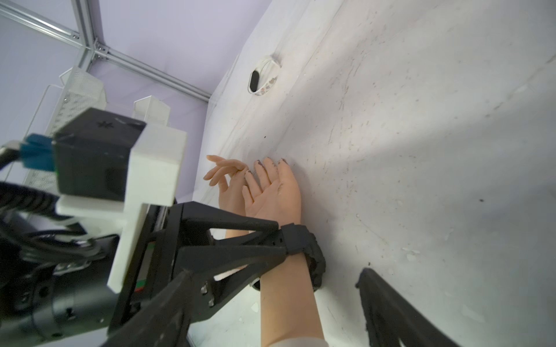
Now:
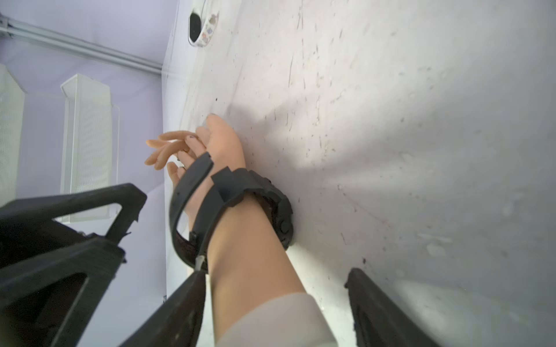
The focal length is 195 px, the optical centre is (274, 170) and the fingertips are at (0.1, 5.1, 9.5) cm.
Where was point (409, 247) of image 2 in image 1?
[397, 255]
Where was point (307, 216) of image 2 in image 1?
[332, 232]
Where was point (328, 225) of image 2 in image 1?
[347, 240]
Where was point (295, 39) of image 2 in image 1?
[337, 115]
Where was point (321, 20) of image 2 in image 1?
[355, 110]
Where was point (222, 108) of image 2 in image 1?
[269, 145]
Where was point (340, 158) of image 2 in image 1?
[360, 197]
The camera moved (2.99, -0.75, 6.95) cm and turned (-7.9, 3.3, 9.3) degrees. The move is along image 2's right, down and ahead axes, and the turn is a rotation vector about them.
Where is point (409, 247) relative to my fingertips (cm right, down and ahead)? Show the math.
Same point in image 1: (397, 255)
Lens distortion: small
Corrected for the turn = (397, 255) rotated by (7.9, -3.3, -9.3) degrees = (386, 204)
Shift in y = 204 − 247 = -43 px
Pixels from centre = 204 − 170 = 34 px
Depth = (focal length × move down − pixels from centre × move ahead) ÷ shift = (195 × (-0.75) − 34 × 6.95) ÷ (-43) = (-146.25 − 236.3) ÷ (-43) = -382.55 ÷ (-43) = 8.9 cm
Right of the camera ≈ 6.2 cm
Down from the camera ≈ 3.3 cm
Offset = (right, down, depth) − fingertips = (6.2, 3.3, 8.9) − (0.1, 5.1, 9.5) = (6.1, -1.8, -0.6) cm
Between the fingers? no
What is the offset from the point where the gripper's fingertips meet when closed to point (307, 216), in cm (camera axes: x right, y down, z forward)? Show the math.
Same point in image 1: (332, 232)
Lens distortion: small, but non-square pixels can throw off triangulation
Estimated depth ≈ 13.0 cm
Right of the camera ≈ 2.2 cm
Down from the camera ≈ 2.9 cm
Offset = (right, down, depth) − fingertips = (2.2, 2.9, 13.0) − (0.1, 5.1, 9.5) = (2.1, -2.2, 3.5) cm
Between the fingers? no
